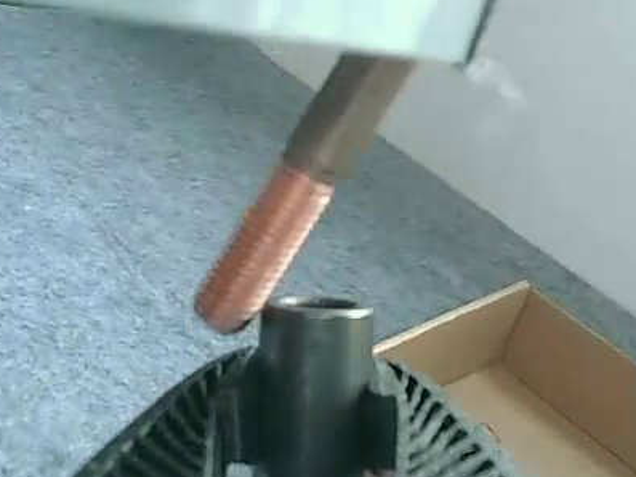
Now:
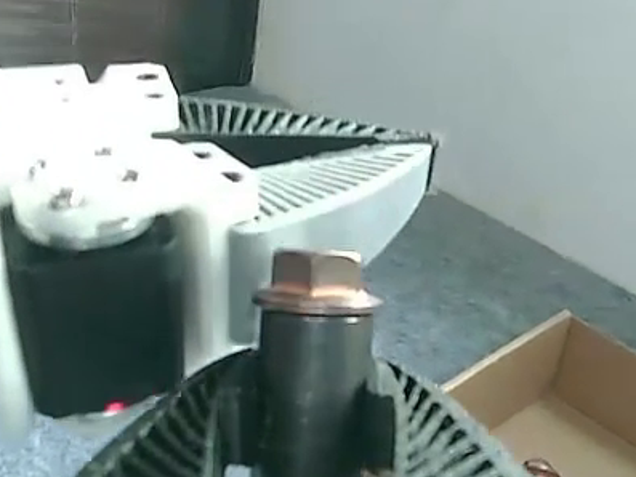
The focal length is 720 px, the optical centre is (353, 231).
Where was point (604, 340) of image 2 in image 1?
[560, 314]
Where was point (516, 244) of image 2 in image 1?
[474, 215]
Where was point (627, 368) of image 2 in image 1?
[579, 346]
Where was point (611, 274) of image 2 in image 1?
[563, 258]
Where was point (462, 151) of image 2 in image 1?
[431, 114]
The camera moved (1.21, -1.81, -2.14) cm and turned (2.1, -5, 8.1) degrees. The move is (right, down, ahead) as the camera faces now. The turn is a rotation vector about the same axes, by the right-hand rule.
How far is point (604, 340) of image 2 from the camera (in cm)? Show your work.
In image 1: (560, 314)
Lens distortion: small
Corrected for the turn = (560, 314) rotated by (-2.1, 5, -8.1) degrees = (643, 308)
Shift in x = 643 − 604 = 39 px
Pixels from centre = 643 − 353 = 290 px
Depth = (focal length × move right − pixels from centre × move ahead) ÷ shift = (720 × 1.21 − 290 × (-2.14)) ÷ 39 = (871.2 − (-620.6)) ÷ 39 = 1491.8 ÷ 39 = 38.3 cm
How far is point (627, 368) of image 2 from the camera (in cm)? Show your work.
In image 1: (579, 346)
Lens distortion: small
Corrected for the turn = (579, 346) rotated by (-2.1, 5, -8.1) degrees = (668, 339)
Shift in x = 668 − 627 = 41 px
Pixels from centre = 668 − 353 = 315 px
Depth = (focal length × move right − pixels from centre × move ahead) ÷ shift = (720 × 1.21 − 315 × (-2.14)) ÷ 41 = (871.2 − (-674.1)) ÷ 41 = 1545.3 ÷ 41 = 37.7 cm
